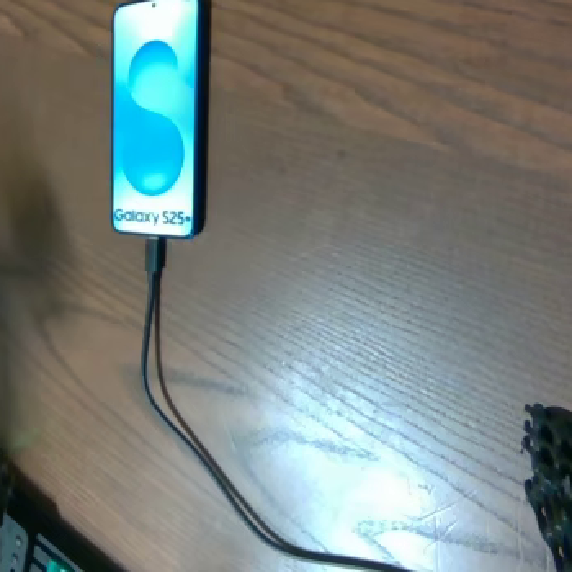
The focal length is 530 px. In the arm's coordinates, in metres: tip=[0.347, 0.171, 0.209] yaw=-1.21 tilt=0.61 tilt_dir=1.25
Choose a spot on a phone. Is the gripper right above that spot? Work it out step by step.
Phone: at (160, 25)
Spot straight below the gripper: (440, 319)
Gap right in the picture ≈ -0.175 m
Gap up in the picture ≈ 0.182 m
Picture right, in the arm's axes = (cos(yaw), sin(yaw)) = (cos(-1.21), sin(-1.21)) = (0.353, -0.936)
Picture up, in the arm's axes = (-sin(yaw), cos(yaw)) = (0.936, 0.353)
Move = gap right · picture right + gap up · picture up = -0.175 · (0.353, -0.936) + 0.182 · (0.936, 0.353) = (0.109, 0.228) m
Target = tip + move = (0.347, 0.171) + (0.109, 0.228) = (0.456, 0.399) m
Distance to move = √(0.109² + 0.228²) = 0.253 m
Lined up (within 0.02 m)? 0.253 ≥ 0.02, so no
